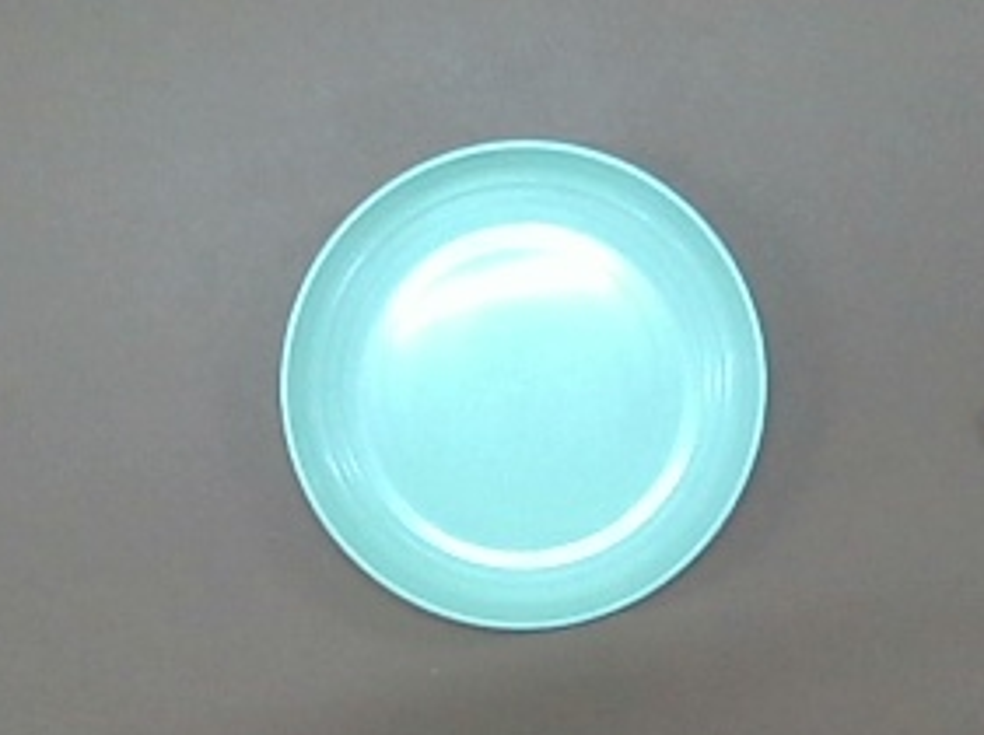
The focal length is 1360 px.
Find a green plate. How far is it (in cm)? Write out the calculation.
Position in the image: (520, 344)
Edges: (523, 141), (523, 628)
Size in the image = 628 - 141 = 487 px
Real size ~ 19.8 cm
Depth = focal length * real size / size in the image = 1360 * 19.8 / 487 = 55.3 cm
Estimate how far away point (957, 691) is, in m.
0.592
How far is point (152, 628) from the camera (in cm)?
59.2
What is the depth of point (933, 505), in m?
0.582
